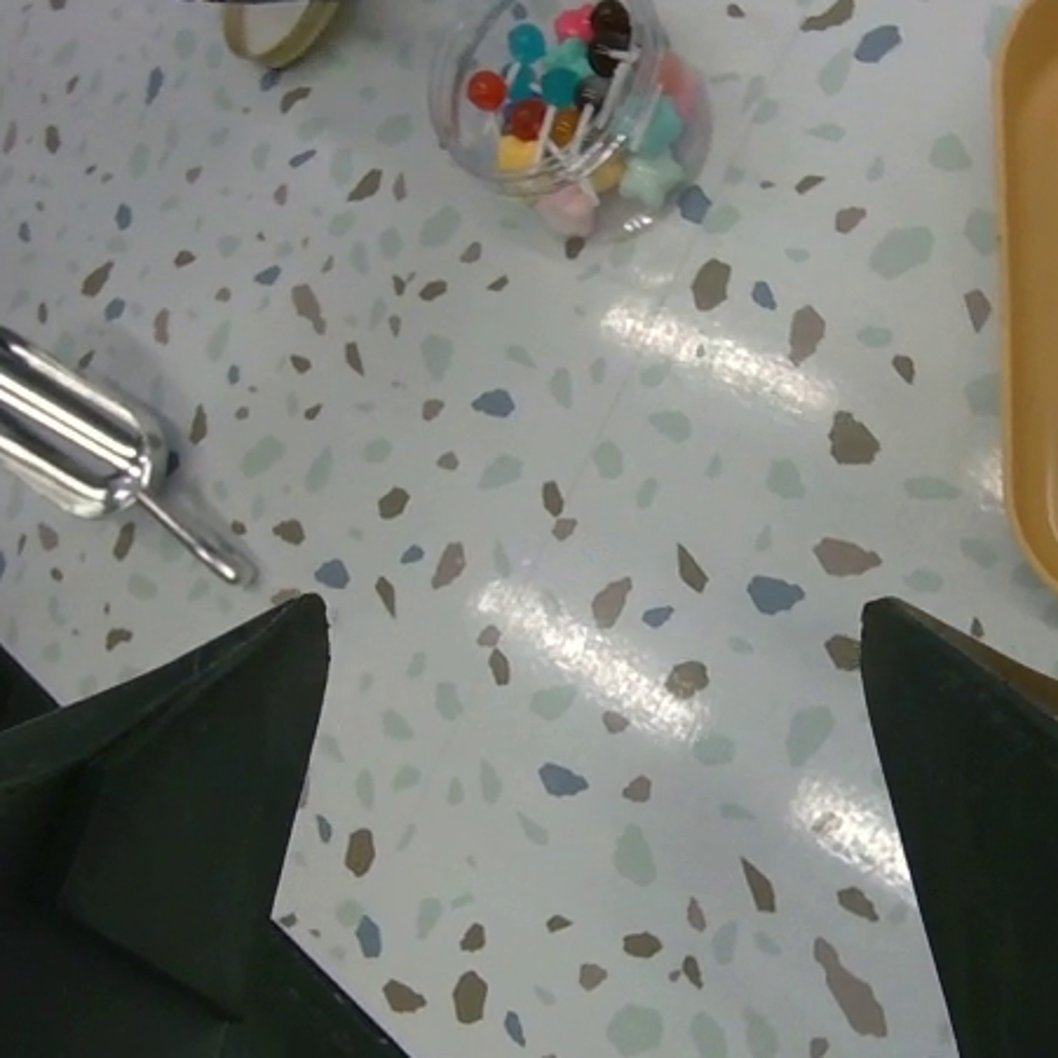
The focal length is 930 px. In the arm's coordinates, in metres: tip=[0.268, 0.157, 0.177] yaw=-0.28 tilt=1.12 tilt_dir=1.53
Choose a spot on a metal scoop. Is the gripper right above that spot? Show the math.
Metal scoop: at (83, 446)
Going straight down, the gripper lands at: (824, 651)
Offset right in the image ≈ -0.326 m
Offset up in the image ≈ 0.095 m
Image right, in the arm's axes = (cos(yaw), sin(yaw)) = (cos(-0.28), sin(-0.28)) = (0.961, -0.276)
Image up, in the arm's axes = (-sin(yaw), cos(yaw)) = (0.276, 0.961)
Move = offset right × image right + offset up × image up = -0.326 × (0.961, -0.276) + 0.095 × (0.276, 0.961) = (-0.287, 0.181) m
New position = tip + move = (0.268, 0.157) + (-0.287, 0.181) = (-0.019, 0.338) m
Length of the move = √((-0.287)² + 0.181²) = 0.339 m
Lined up (within 0.02 m)? 0.339 ≥ 0.02, so no
